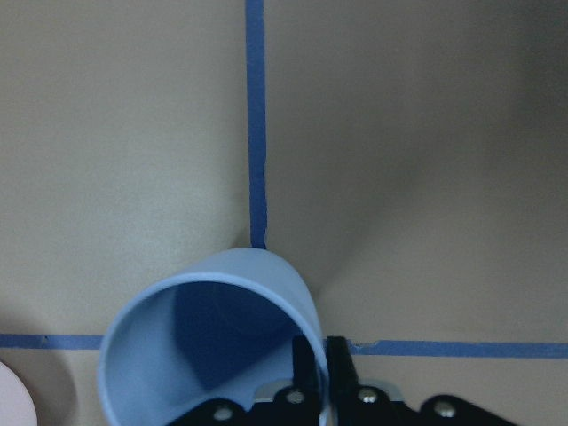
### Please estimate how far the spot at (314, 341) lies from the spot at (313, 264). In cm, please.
10.1 cm

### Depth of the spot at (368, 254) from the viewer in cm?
23.4 cm

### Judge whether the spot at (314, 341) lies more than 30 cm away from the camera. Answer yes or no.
No

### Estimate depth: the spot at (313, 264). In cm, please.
23.7 cm

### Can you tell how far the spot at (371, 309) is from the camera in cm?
24.0 cm

